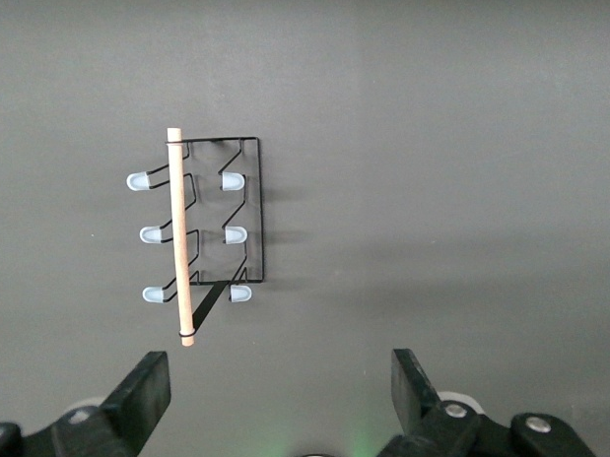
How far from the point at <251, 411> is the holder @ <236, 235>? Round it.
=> The distance is about 38 cm.
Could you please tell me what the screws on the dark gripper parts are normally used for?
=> They are normally used to fasten parts together.
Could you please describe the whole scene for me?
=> A black wire rack with a pale wooden rod and several whitish plastic tips lies on a plain grey surface. Dark gripper fingers with metal screws reach in from the bottom corners, and there is a faint green glow near the bottom edge.
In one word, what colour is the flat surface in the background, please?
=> Grey
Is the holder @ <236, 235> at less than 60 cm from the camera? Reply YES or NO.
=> YES.
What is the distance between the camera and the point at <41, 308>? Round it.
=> Its depth is about 63 cm.
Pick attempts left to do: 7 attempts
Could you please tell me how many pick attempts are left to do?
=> 7 attempts are left
